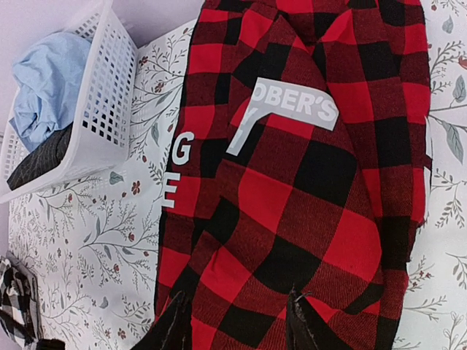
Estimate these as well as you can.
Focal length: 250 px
If you had to point to where the grey label at (x=307, y=105) is, would you point right or left of centre?
(1) right
(2) left
Answer: 1
If a spotlight crossed the photo starting at the left edge, would it light the grey label at (x=307, y=105) after or before lighting the centre?
(1) after
(2) before
Answer: 1
If each object's y is its pixel distance from the top edge of the image, which is nearer zero, the grey label at (x=307, y=105) or the flannel at (x=314, y=211)?
(1) the grey label
(2) the flannel
Answer: 1
